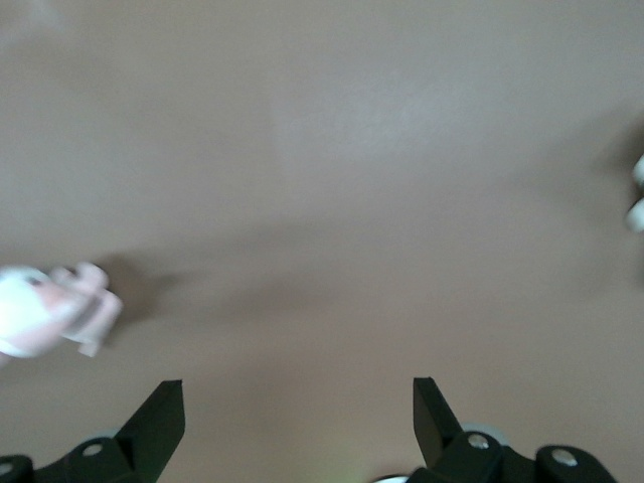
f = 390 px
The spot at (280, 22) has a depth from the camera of fifty-seven centimetres.
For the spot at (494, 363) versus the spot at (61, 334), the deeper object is the spot at (494, 363).
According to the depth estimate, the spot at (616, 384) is sixty-six centimetres from the camera.
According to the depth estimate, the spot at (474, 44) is fifty-six centimetres from the camera.
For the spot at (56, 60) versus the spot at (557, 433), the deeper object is the spot at (557, 433).
